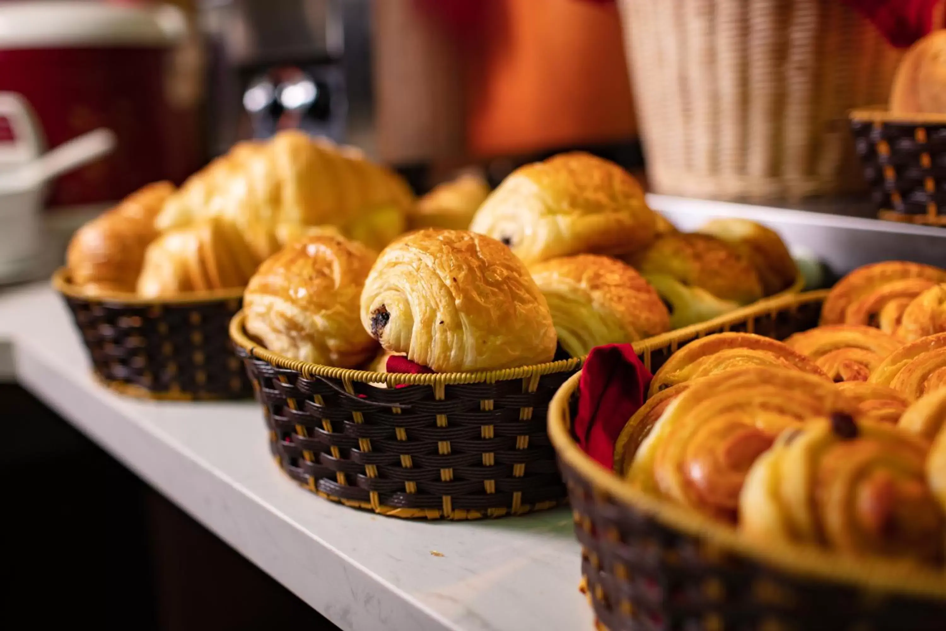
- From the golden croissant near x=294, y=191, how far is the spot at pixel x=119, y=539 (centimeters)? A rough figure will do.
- 43 centimeters.
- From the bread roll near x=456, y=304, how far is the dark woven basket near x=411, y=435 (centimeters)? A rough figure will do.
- 7 centimeters.
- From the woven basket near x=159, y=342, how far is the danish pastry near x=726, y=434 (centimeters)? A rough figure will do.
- 46 centimeters.
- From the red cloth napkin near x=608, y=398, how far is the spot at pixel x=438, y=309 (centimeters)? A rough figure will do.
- 10 centimeters.
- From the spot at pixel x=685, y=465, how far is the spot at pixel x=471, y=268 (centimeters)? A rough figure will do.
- 18 centimeters.
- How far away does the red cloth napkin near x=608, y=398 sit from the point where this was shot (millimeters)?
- 594 millimeters.
